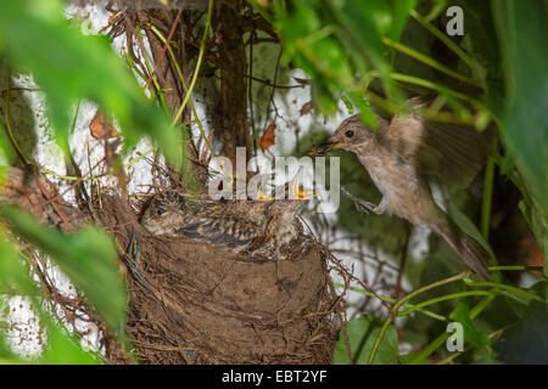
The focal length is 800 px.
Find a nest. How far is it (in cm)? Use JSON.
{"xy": [223, 299], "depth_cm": 44.3}
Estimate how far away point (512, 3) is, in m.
0.308
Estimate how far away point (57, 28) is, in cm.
25.9
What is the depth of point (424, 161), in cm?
47.2
